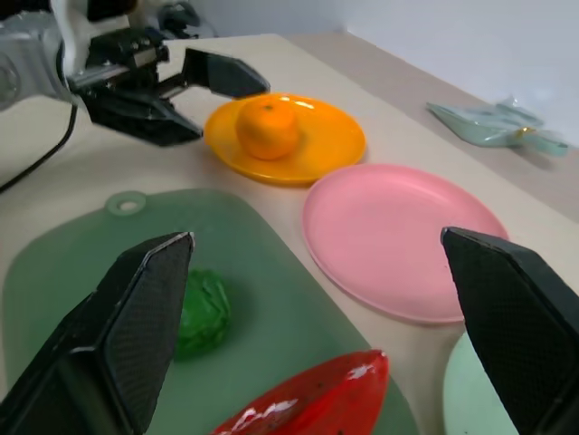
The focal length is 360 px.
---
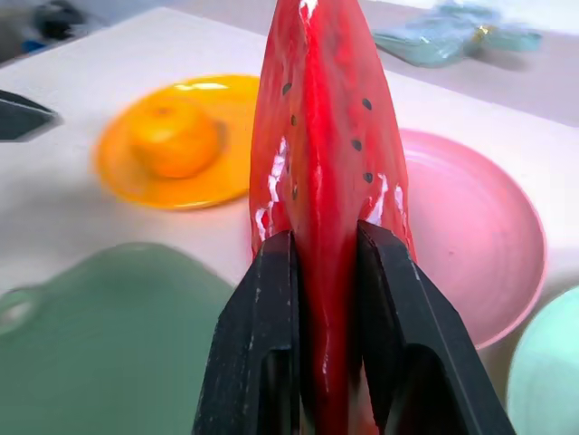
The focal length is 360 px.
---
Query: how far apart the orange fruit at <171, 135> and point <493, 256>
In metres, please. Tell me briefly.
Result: 0.251 m or so.
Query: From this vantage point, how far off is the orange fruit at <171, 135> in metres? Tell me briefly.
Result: Roughly 0.287 m from the viewpoint.
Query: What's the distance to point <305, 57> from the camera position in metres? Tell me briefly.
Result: Estimated at 0.087 m.
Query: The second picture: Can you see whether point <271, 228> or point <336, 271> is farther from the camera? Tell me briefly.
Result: Farther: point <271, 228>
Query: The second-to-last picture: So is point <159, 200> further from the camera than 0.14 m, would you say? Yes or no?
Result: Yes
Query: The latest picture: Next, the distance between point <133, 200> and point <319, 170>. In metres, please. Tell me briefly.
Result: 0.249 m or so.
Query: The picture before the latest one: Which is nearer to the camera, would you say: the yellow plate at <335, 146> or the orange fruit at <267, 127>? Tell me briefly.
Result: It's the orange fruit.
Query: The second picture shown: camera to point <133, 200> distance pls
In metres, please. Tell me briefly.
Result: 0.289 m.
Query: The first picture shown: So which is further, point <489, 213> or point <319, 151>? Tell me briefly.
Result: It's point <319, 151>.
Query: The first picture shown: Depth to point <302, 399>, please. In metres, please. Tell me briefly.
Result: Estimated at 0.163 m.
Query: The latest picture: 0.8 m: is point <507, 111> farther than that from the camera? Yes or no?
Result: No
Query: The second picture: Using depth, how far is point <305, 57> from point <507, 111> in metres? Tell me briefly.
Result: Estimated: 0.339 m.
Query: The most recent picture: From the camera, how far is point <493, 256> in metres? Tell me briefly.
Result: Somewhere near 0.232 m.
